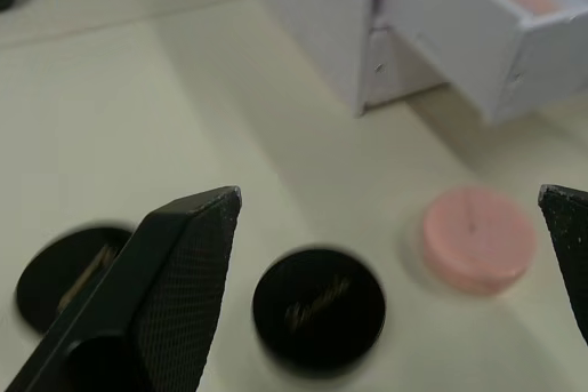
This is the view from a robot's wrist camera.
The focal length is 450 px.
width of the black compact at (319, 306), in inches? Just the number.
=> 2.1
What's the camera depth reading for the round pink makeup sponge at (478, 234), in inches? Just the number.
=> 8.6
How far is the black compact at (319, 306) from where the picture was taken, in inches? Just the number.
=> 7.2
